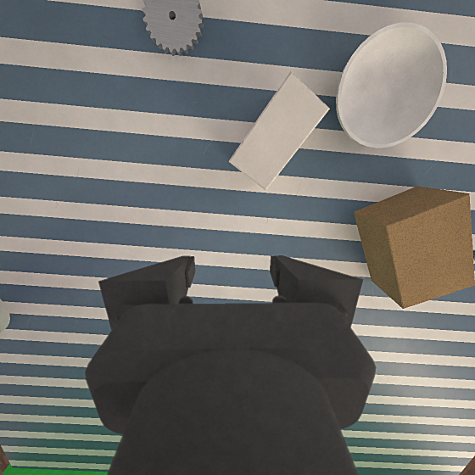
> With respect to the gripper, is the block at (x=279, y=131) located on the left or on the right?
right
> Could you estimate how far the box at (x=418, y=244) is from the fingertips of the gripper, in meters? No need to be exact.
0.20
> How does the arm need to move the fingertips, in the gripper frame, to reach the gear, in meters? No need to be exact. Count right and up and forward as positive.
-0.05, 0.17, 0.13
